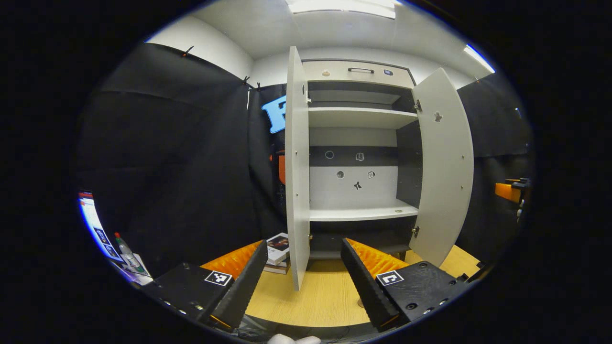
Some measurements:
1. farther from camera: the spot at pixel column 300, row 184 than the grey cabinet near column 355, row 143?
no
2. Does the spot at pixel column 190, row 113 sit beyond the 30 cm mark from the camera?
yes
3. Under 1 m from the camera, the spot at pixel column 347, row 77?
yes
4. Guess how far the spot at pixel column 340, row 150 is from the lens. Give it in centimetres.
75.9 cm
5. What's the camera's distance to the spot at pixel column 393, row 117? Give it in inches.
20.2 in
